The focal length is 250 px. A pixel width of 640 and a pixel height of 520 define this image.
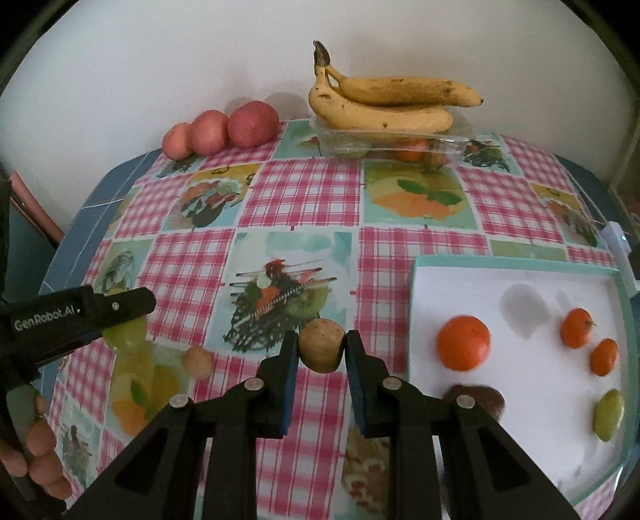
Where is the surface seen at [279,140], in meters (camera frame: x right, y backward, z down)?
(-0.060, -0.328, -0.203)

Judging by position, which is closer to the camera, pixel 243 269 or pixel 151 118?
pixel 243 269

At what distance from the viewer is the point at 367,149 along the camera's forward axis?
9.09 inches

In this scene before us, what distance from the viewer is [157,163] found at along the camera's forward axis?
381mm

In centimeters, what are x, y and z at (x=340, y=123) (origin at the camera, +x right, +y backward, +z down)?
(2.2, -21.7, -15.5)

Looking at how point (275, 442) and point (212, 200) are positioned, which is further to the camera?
point (212, 200)

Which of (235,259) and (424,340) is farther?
(235,259)

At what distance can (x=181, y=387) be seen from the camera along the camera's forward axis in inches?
6.68

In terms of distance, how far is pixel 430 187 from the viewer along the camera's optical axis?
0.23 m

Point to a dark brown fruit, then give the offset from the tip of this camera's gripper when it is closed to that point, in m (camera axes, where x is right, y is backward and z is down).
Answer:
(490, 399), offset (0.104, 0.020, 0.040)

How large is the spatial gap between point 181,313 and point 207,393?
8.1cm

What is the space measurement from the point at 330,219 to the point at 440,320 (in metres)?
0.13

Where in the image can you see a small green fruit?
(608,414)

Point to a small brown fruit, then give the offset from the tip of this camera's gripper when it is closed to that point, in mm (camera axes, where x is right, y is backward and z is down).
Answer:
(322, 344), offset (1, 22, -5)

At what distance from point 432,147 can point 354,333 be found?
213mm

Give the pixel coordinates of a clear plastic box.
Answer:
(384, 142)

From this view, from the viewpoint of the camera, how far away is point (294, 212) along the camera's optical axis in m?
0.24

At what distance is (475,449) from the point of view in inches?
1.73

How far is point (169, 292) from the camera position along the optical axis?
0.717 feet

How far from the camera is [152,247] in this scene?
255 mm

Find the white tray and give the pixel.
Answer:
[520, 440]
